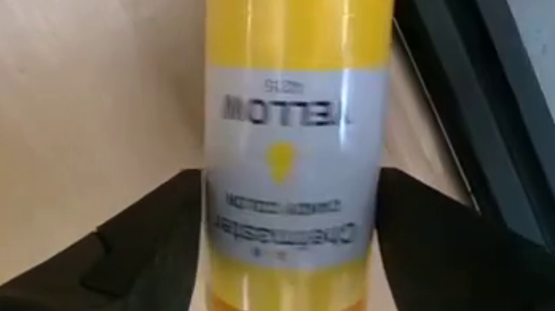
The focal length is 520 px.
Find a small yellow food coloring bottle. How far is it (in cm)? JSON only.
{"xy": [299, 133], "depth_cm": 8.8}
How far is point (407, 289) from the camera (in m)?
0.09
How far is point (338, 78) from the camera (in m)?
0.09
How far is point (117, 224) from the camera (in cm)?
7.8
